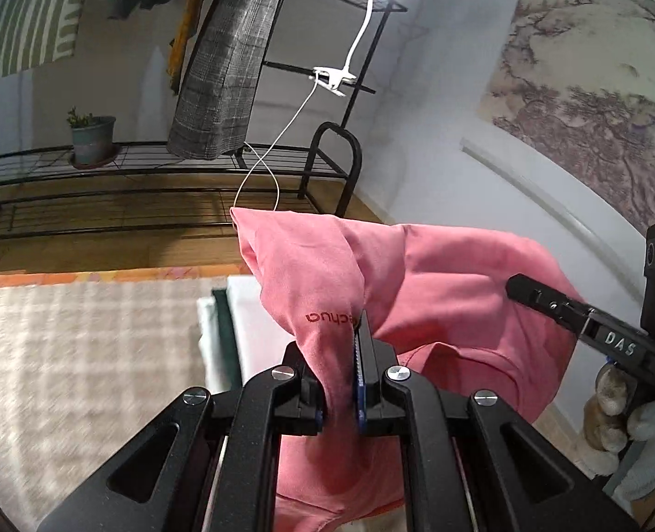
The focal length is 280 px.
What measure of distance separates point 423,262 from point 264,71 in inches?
45.15

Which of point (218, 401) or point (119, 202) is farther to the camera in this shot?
point (119, 202)

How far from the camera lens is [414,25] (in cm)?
90.9

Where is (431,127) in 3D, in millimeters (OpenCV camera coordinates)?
(406, -541, 974)

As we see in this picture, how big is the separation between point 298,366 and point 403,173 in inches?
46.85

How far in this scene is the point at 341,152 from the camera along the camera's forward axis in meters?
1.317

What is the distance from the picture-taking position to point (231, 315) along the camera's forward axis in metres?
0.211

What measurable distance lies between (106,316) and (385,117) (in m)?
1.313

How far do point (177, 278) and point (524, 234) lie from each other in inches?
34.66

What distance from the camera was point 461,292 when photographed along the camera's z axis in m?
0.144

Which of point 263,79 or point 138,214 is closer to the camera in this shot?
point 138,214

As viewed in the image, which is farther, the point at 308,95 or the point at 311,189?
the point at 311,189

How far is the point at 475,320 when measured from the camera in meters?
0.141

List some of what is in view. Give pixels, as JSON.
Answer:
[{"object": "pink garment", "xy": [453, 277]}, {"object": "plaid cover", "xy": [83, 347]}]

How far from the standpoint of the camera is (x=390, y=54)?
1015 millimetres

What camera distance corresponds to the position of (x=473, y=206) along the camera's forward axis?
871 millimetres

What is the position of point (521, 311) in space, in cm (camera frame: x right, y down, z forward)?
(12.4, 3.1, 15.1)

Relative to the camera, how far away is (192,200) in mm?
937
